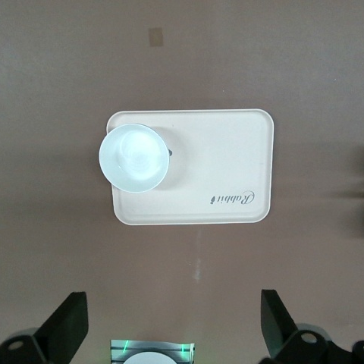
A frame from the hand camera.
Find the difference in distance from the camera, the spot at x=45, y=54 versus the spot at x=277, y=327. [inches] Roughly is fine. 16 inches.
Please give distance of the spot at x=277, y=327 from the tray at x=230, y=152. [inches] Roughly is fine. 18 inches.
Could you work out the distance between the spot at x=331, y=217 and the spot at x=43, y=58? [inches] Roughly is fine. 24 inches.
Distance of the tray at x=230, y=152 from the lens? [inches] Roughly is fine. 22 inches.
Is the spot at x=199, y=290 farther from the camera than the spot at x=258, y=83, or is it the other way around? The spot at x=199, y=290.
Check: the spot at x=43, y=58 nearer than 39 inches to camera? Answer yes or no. Yes.
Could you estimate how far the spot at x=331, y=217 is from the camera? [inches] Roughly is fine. 23 inches.
